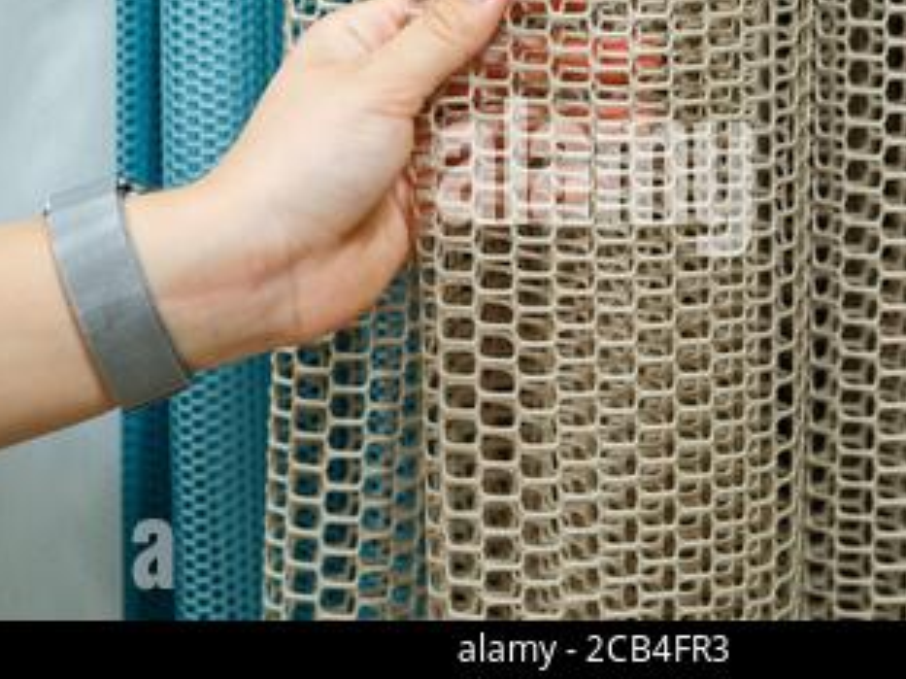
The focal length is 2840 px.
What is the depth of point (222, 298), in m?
0.748
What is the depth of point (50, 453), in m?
0.820
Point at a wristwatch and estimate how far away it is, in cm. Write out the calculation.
Position in the image: (112, 292)
Edge pixels: (74, 190), (150, 400)
Span in the image = √((150 - 74)² + (400 - 190)²) = 223 px
True span ≈ 5.8 cm
Depth = focal length · true span / span in the image = 2840 · 5.8 / 223 = 73.9 cm
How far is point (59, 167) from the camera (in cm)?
80.3
